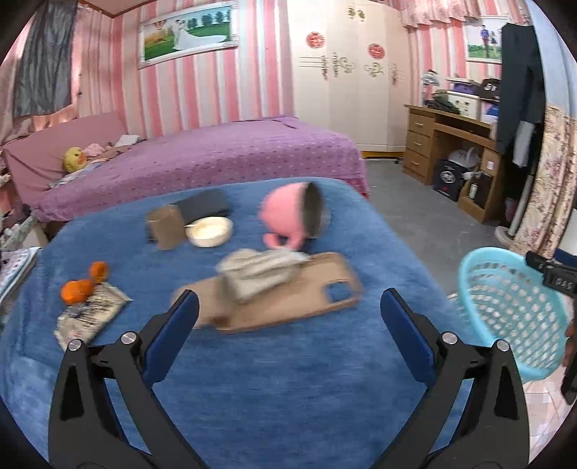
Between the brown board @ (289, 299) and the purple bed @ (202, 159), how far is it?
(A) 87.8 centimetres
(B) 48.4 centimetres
A

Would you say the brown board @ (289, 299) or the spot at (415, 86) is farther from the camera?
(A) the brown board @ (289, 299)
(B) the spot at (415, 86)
B

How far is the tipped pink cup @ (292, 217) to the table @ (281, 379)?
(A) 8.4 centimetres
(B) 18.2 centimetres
B

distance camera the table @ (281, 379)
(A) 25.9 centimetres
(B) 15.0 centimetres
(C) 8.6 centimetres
B

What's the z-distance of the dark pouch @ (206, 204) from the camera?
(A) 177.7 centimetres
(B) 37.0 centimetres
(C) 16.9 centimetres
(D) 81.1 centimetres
B

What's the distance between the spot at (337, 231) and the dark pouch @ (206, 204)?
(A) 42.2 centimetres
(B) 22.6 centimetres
B

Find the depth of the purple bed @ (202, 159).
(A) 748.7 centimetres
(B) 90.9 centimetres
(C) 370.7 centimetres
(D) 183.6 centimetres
B

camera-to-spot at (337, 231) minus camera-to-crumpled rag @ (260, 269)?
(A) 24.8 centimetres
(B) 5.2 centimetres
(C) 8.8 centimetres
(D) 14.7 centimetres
C

